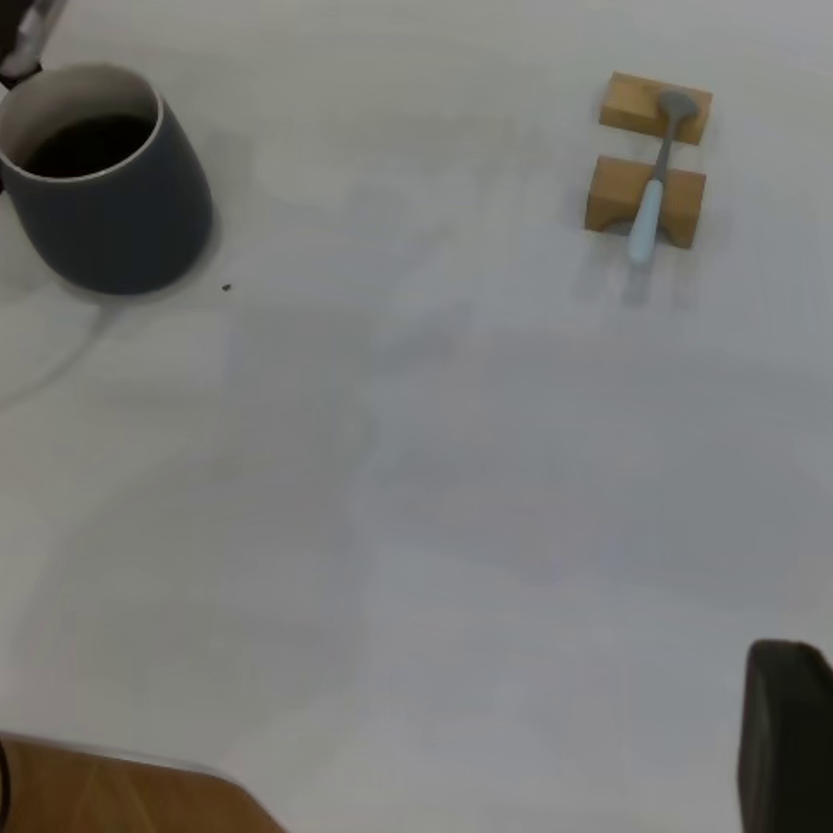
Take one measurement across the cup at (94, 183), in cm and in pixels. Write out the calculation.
Actual size ≈ 8.9 cm
Edges: (19, 221), (186, 138)
Size in the image = √((186 − 19)² + (221 − 138)²) = 186 px
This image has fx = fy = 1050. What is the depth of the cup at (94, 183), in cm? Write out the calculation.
Depth = focal length × actual size ÷ size in the image = 1050 × 8.9 ÷ 186 = 50.2 cm
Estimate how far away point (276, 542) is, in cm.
49.3
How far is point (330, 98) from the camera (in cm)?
62.8
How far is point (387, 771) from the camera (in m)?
0.446
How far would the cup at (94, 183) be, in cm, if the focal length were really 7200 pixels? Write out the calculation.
Depth = focal length × actual size ÷ size in the image = 7200 × 8.9 ÷ 186 = 344.5 cm
